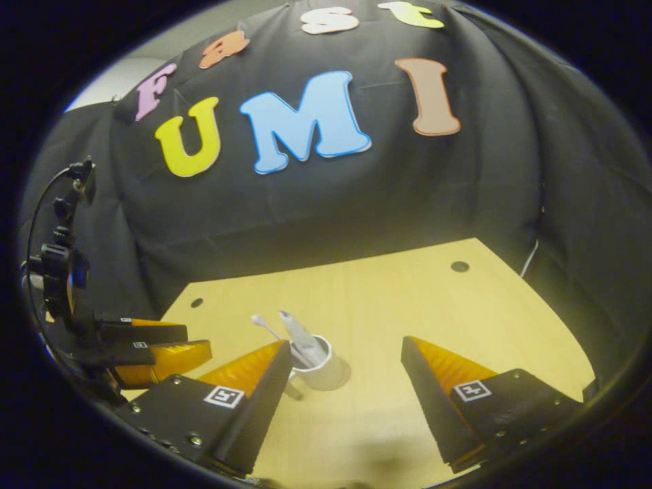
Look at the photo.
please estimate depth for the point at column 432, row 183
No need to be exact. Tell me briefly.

About 0.54 metres.

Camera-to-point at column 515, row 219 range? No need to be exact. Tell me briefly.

Roughly 0.50 metres.

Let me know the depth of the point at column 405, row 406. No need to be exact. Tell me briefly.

0.22 metres, roughly.

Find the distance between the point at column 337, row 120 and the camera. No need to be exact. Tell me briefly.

Somewhere near 0.49 metres.

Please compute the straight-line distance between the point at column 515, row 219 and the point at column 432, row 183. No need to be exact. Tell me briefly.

Estimated: 0.31 metres.

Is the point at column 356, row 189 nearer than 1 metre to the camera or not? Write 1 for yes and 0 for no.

1

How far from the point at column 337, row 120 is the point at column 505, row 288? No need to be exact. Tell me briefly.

Best guess: 0.60 metres.

